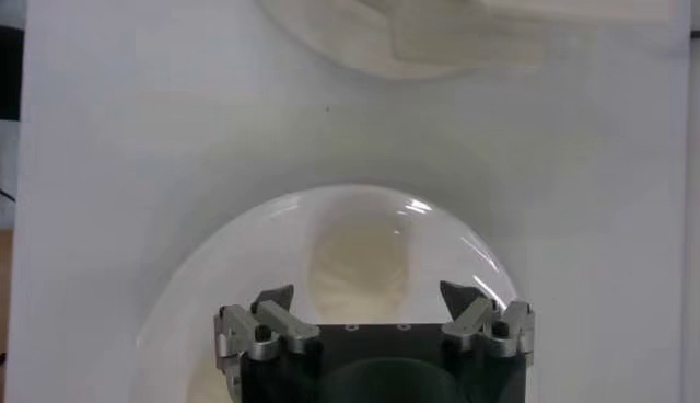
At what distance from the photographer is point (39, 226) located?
255 mm

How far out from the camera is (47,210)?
0.256 metres

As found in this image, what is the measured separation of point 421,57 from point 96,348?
344 mm

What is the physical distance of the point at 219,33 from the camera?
0.282 meters

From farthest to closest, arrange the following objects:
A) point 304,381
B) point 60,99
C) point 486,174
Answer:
point 486,174 > point 60,99 > point 304,381

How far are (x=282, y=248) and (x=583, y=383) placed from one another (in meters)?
0.313

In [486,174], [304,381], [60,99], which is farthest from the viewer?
[486,174]

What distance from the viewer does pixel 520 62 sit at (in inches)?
13.08

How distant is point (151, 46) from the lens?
27.3 centimetres

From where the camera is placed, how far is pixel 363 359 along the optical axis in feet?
0.456

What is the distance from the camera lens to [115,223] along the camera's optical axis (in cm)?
26.5

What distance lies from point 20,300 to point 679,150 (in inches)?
23.31

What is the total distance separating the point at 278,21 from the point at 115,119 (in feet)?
0.482

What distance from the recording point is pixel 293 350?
0.483 feet

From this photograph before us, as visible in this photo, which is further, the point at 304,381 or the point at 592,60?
the point at 592,60

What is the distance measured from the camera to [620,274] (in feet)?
1.147

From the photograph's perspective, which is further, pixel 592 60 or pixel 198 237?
pixel 592 60

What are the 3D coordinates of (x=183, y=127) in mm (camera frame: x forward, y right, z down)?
(276, -130, -62)

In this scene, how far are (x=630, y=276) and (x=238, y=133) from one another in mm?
391

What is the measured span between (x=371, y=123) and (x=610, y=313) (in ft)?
0.971

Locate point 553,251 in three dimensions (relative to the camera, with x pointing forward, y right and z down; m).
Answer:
(0.336, 0.189, 0.040)

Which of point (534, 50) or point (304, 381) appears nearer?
point (304, 381)

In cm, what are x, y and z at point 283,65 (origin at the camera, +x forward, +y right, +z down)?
(29.1, -5.6, -11.6)
